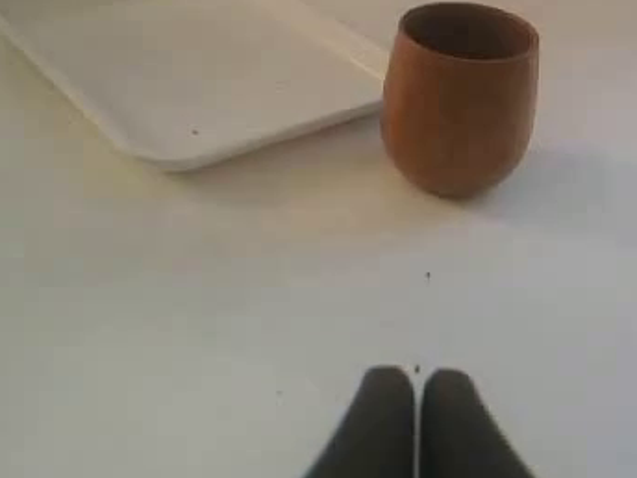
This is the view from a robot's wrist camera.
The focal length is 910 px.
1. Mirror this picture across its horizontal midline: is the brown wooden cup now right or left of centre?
right
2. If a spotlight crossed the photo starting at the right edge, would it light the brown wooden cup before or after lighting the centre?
before
